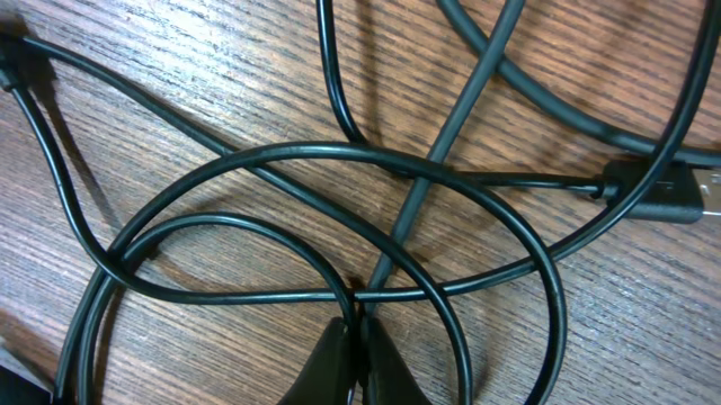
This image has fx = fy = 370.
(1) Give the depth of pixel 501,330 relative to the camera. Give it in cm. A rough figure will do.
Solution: 10 centimetres.
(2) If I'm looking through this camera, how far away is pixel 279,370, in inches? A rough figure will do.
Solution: 4 inches.
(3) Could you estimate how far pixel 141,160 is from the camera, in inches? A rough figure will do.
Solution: 4 inches.
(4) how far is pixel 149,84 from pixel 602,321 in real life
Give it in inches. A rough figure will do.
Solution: 5 inches.
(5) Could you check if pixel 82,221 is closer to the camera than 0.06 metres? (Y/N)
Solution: N.
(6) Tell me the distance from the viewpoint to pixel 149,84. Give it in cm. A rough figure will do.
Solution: 10 centimetres.
